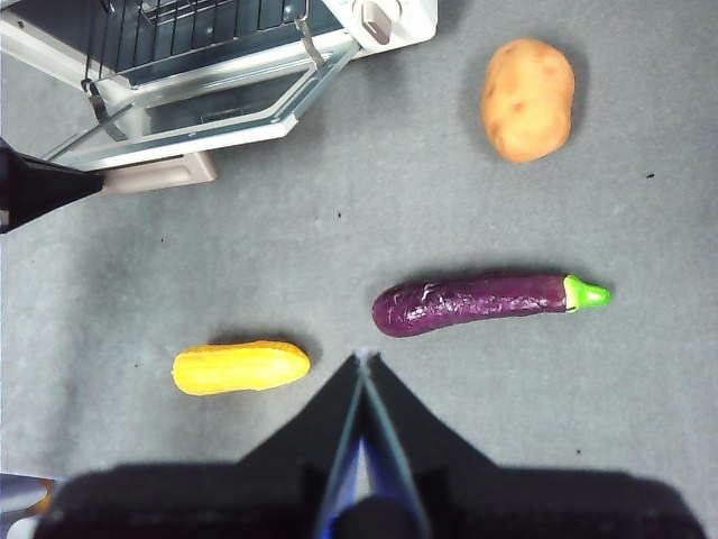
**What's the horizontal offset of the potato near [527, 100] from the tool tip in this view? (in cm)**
It's 11.2 cm to the right.

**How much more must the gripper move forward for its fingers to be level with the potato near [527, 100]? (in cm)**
The potato near [527, 100]: 25.6 cm.

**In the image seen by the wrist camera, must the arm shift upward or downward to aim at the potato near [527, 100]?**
Shift up.

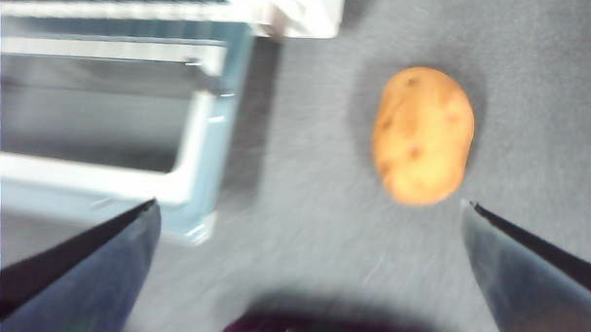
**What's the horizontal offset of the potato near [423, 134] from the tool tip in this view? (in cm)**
It's 6.5 cm to the right.

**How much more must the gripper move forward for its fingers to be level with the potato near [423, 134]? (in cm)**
The potato near [423, 134]: 13.8 cm.

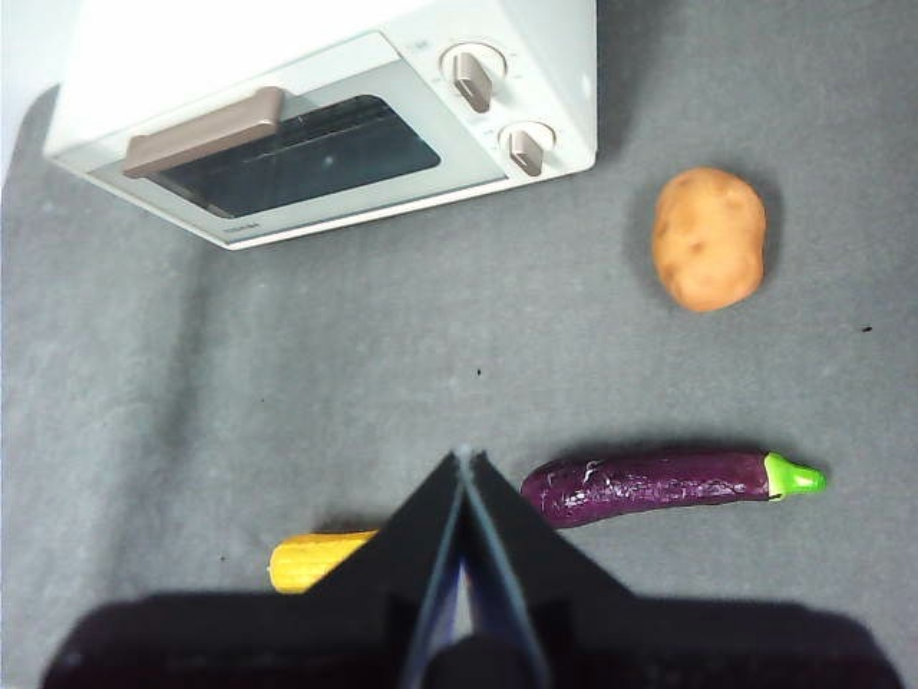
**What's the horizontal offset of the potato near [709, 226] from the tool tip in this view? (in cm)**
It's 14.0 cm to the right.

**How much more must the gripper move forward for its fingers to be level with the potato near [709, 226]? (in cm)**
The potato near [709, 226]: 26.1 cm.

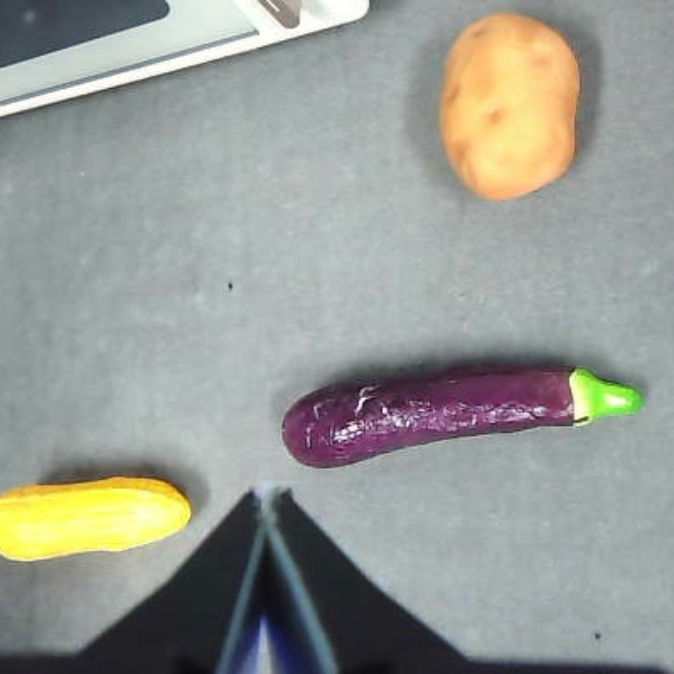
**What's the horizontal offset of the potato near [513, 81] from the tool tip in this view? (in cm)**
It's 11.2 cm to the right.

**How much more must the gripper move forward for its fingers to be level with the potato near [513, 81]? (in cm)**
The potato near [513, 81]: 26.0 cm.

